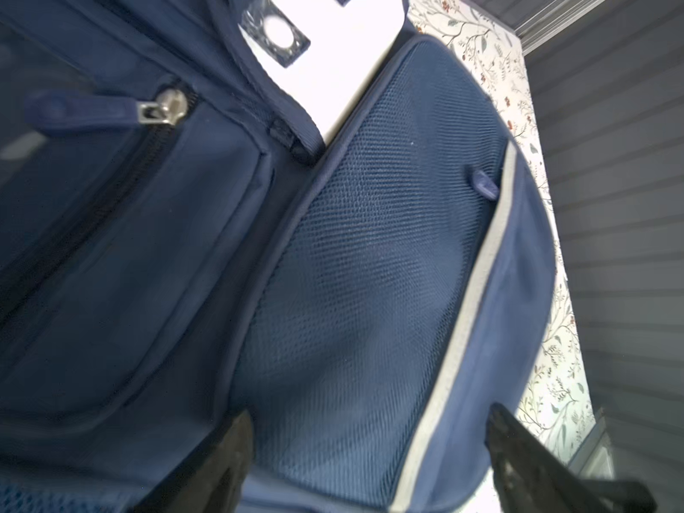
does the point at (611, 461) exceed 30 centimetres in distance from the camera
yes

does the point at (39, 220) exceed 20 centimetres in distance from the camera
no

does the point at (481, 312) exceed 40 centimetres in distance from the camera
no

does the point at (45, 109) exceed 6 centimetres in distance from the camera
yes

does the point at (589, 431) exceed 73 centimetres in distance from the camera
no

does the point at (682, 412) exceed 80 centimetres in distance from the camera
no

